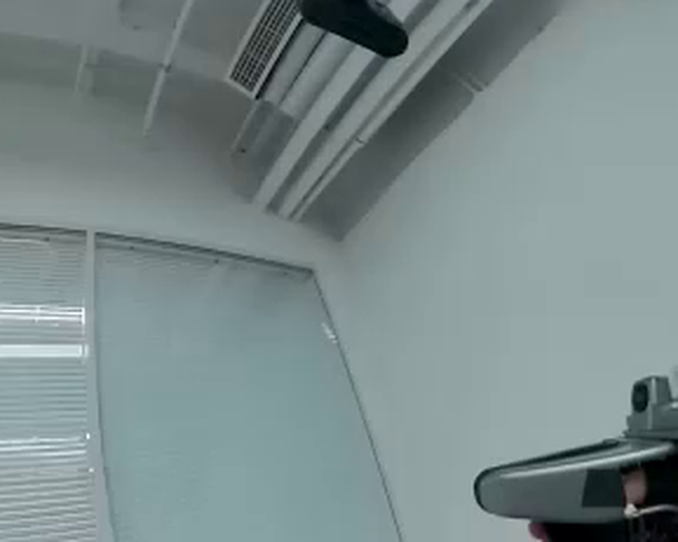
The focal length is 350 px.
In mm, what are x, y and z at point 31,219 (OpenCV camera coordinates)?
(-1121, -279, 1089)

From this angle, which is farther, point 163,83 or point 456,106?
point 456,106

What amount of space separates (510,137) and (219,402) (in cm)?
173.9

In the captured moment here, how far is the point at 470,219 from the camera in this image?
1702 millimetres

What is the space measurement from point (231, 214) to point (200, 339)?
2.766ft

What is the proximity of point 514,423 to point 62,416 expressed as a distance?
154.7 cm

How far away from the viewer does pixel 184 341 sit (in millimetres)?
1210

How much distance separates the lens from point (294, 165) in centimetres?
204.5

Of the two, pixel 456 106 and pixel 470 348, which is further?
pixel 456 106

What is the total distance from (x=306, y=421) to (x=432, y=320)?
753 millimetres

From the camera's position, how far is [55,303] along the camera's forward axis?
971 millimetres

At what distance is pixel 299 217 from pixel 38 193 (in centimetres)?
141.6

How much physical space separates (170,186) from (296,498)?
1.594 m

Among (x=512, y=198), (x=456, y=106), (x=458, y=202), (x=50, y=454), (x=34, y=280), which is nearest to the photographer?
(x=50, y=454)

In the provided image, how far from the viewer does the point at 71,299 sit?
102.3cm

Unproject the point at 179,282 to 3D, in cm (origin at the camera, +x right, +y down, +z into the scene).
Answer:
(-64.6, 2.3, 138.0)

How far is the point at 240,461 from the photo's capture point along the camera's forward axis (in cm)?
102.2

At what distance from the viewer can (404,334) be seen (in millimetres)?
1730

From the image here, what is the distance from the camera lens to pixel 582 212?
52.41 inches

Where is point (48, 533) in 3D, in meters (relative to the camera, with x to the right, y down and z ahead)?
(-0.726, 0.603, 0.526)

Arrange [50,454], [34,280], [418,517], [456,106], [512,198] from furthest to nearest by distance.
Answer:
[456,106]
[512,198]
[418,517]
[34,280]
[50,454]

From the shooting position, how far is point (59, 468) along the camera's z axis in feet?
2.162
